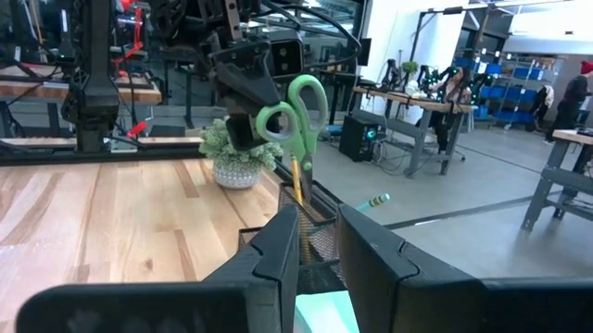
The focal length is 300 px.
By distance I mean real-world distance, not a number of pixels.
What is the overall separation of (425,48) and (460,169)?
181.0cm

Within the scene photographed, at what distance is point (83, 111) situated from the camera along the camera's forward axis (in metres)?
0.574

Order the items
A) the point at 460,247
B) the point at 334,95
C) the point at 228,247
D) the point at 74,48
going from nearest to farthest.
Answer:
the point at 228,247 → the point at 74,48 → the point at 460,247 → the point at 334,95

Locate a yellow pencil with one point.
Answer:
(296, 186)

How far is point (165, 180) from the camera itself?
580mm

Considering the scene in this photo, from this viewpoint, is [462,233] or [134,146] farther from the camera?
[462,233]

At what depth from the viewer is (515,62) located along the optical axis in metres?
5.150

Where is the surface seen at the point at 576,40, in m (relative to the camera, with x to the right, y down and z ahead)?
(4.322, -1.905, 4.600)

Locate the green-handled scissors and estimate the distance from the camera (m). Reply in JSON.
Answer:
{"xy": [298, 115], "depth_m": 0.285}

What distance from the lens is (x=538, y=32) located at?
15.980 ft

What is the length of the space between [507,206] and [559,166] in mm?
642

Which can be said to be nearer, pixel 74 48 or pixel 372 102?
pixel 74 48

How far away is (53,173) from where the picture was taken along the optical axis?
549 millimetres

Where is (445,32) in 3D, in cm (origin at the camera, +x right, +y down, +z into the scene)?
(209.2, -184.0, 418.5)

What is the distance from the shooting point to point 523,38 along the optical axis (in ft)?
16.443

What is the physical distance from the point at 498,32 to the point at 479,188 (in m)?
3.409

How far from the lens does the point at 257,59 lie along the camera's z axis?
307 mm

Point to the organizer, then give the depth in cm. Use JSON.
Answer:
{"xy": [315, 232], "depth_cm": 33.2}

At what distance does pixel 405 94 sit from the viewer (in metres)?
3.261

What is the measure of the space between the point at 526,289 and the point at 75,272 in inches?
16.28
